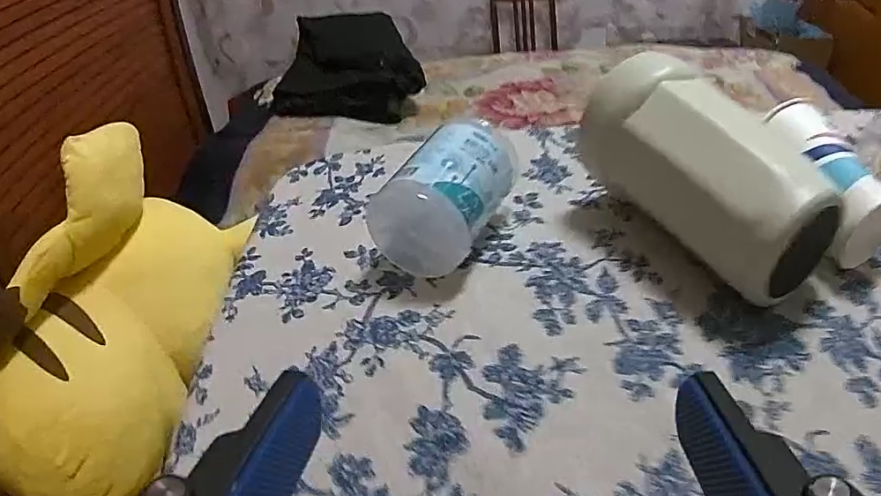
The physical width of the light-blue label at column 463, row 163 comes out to 5.0 cm.
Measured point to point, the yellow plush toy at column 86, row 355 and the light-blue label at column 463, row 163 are 40.0 cm apart.
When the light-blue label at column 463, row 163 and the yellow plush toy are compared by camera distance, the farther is the yellow plush toy.
